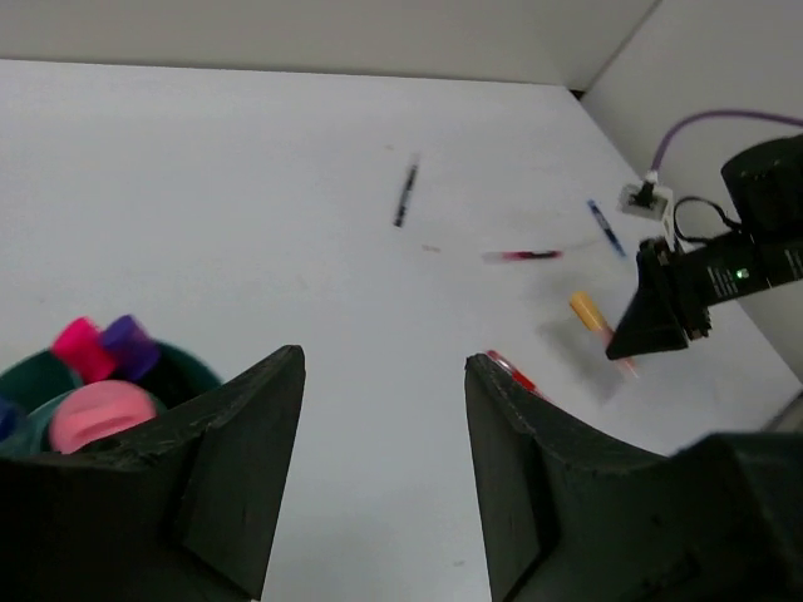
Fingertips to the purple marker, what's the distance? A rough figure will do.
That's about 21 cm.

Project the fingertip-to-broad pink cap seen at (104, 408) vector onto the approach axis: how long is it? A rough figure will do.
Close to 2 cm.

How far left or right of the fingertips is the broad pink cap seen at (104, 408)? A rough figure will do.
Estimate: 13 cm left.

